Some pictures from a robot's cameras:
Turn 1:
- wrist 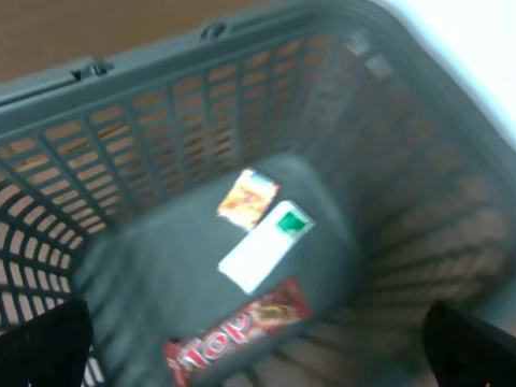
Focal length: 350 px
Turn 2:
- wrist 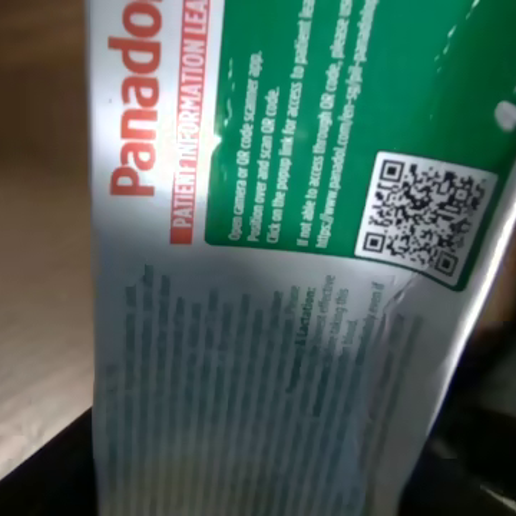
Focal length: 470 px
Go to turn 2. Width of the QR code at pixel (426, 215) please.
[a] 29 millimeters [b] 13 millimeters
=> [b] 13 millimeters
